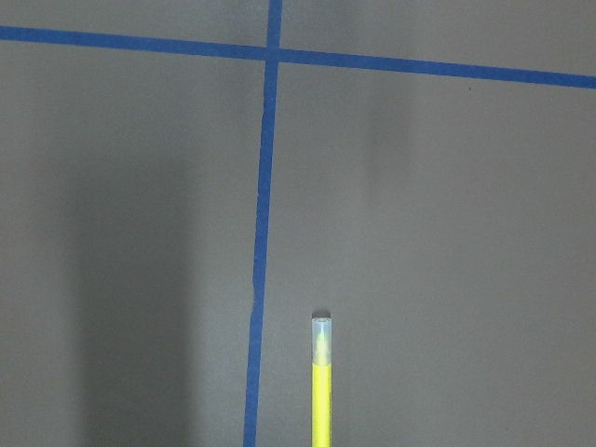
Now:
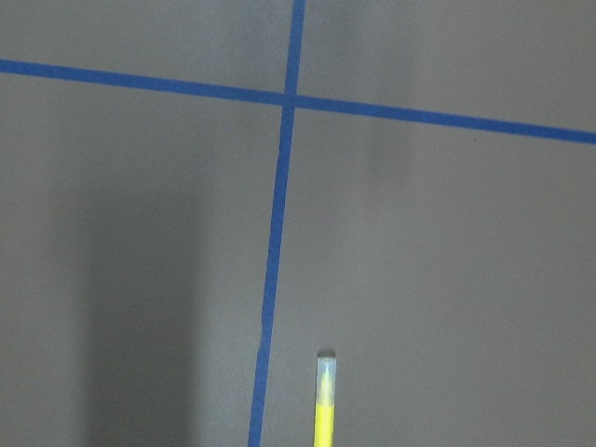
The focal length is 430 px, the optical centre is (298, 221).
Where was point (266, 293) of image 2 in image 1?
[257, 258]
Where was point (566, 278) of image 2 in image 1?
[568, 233]
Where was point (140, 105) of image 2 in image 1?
[115, 67]
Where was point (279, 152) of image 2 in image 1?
[264, 110]
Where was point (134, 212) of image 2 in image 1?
[117, 180]
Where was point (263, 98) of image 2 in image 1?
[244, 53]
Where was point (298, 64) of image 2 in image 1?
[280, 15]
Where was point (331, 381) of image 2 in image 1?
[327, 341]
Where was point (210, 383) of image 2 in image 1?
[205, 348]
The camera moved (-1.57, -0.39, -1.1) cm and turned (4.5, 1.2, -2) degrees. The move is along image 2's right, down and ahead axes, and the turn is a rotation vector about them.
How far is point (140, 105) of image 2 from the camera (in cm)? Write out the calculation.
In image 1: (115, 67)
Lens distortion: small
Without the rotation = (115, 67) rotated by (-4.5, -1.2, 2) degrees = (114, 97)
Parallax in x = 114 − 140 = -26 px
Pixels from centre = 114 − 298 = -184 px
Depth = (focal length × move right − pixels from centre × move ahead) / parallax = (430 × (-1.57) − (-184) × (-1.1)) / (-26) = (-675.1 − 202.4) / (-26) = -877.5 / (-26) = 33.8 cm
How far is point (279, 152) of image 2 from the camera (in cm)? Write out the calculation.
In image 1: (264, 110)
Lens distortion: small
Without the rotation = (264, 110) rotated by (-4.5, -1.2, 2) degrees = (259, 144)
Parallax in x = 259 − 279 = -20 px
Pixels from centre = 259 − 298 = -39 px
Depth = (focal length × move right − pixels from centre × move ahead) / parallax = (430 × (-1.57) − (-39) × (-1.1)) / (-20) = (-675.1 − 42.9) / (-20) = -718 / (-20) = 35.9 cm
